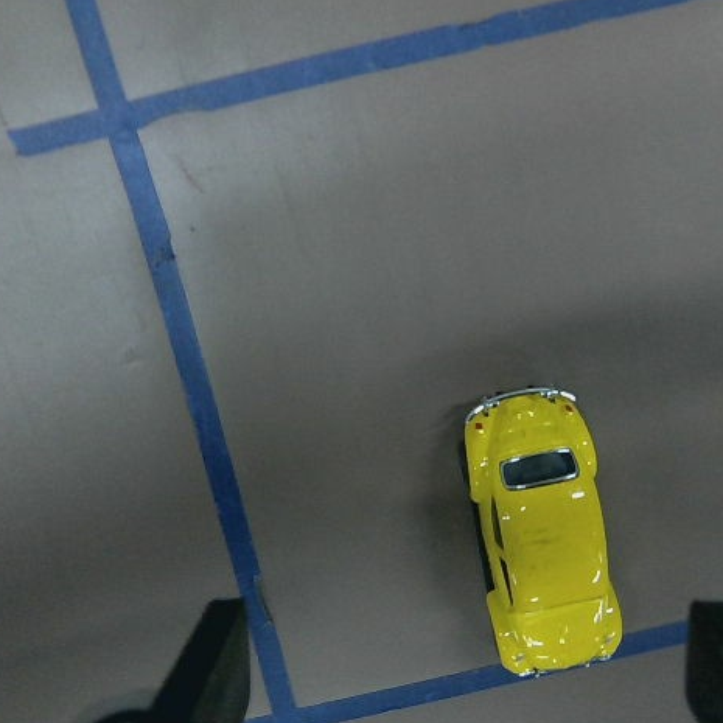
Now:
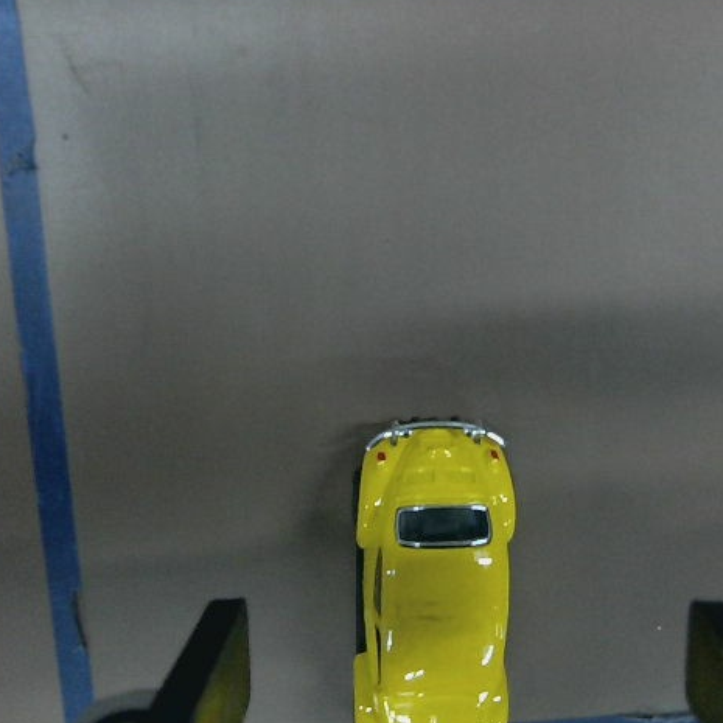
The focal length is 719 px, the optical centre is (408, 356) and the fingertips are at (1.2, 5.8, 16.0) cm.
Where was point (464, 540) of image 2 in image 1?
[557, 477]
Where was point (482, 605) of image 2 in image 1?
[583, 530]
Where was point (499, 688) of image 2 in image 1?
[610, 601]
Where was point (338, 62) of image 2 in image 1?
[385, 132]
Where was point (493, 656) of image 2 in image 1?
[601, 576]
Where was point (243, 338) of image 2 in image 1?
[352, 358]
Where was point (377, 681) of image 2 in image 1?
[509, 605]
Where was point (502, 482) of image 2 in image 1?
[580, 429]
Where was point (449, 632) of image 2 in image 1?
[560, 553]
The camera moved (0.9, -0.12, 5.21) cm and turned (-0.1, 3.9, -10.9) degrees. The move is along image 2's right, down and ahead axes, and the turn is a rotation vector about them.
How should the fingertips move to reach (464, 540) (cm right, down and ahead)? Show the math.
In image 1: (557, 477)
Lens distortion: small
With the camera's turn undone = (557, 477) rotated by (0.1, -3.9, 10.9) degrees = (482, 496)
Parallax in y = 496 − 540 = -44 px
Pixels from centre = 496 − 356 = 140 px
Depth = (focal length × move down − pixels from centre × move ahead) / parallax = (719 × (-0.12) − 140 × 5.21) / (-44) = (-86.28 − 729.4) / (-44) = -815.68 / (-44) = 18.5 cm
Right of the camera = (x − centre x) × depth / focal length = (464 − 408) × 18.5 / 719 = 1.4 cm
Down from the camera = (y − centre y) × depth / focal length = (540 − 356) × 18.5 / 719 = 4.7 cm
Offset = (right, down, depth) − fingertips = (1.4, 4.7, 18.5) − (1.2, 5.8, 16.0) = (0.2, -1.1, 2.5) cm
Between the fingers? no
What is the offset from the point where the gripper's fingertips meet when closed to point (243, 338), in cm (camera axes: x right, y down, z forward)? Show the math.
In image 1: (352, 358)
Lens distortion: small
With the camera's turn undone = (352, 358) rotated by (0.1, -3.9, 10.9) degrees = (303, 341)
Parallax in x = 303 − 243 = 60 px
Pixels from centre = 303 − 408 = -105 px
Depth = (focal length × move right − pixels from centre × move ahead) / parallax = (719 × 0.9 − (-105) × 5.21) / 60 = (647.1 − (-547.05)) / 60 = 1194.15 / 60 = 19.9 cm
Right of the camera = (x − centre x) × depth / focal length = (243 − 408) × 19.9 / 719 = -4.6 cm
Down from the camera = (y − centre y) × depth / focal length = (338 − 356) × 19.9 / 719 = -0.5 cm
Offset = (right, down, depth) − fingertips = (-4.6, -0.5, 19.9) − (1.2, 5.8, 16.0) = (-5.8, -6.3, 3.9) cm
Between the fingers? no
